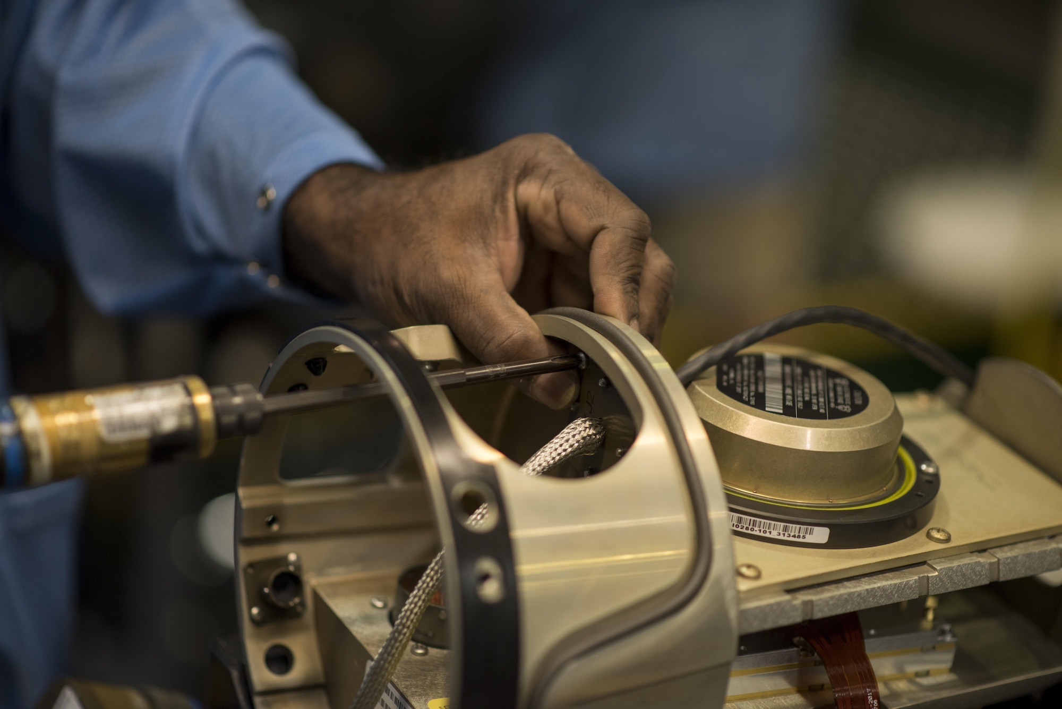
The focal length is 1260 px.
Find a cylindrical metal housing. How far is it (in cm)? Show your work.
Location: (799, 427)
Edges: (689, 389), (895, 459)
Size in pixels = √((895 − 689)² + (459 − 389)²) = 218 px
Real size ≈ 7.7 cm
Depth = focal length × real size ÷ size in pixels = 1260 × 7.7 ÷ 218 = 44.5 cm
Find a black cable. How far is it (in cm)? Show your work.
Location: (832, 316)
Edges: (682, 365), (973, 372)
Size in pixels = √((973 − 682)² + (372 − 365)²) = 291 px
Real size ≈ 11.3 cm
Depth = focal length × real size ÷ size in pixels = 1260 × 11.3 ÷ 291 = 48.9 cm
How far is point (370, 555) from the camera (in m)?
0.493
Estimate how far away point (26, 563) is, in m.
0.645
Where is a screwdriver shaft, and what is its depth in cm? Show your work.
Location: (437, 377)
Edges: (265, 406), (581, 358)
Size in pixels = √((581 − 265)² + (406 − 358)²) = 320 px
Real size ≈ 10.5 cm
Depth = focal length × real size ÷ size in pixels = 1260 × 10.5 ÷ 320 = 41.3 cm
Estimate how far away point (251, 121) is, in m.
0.640
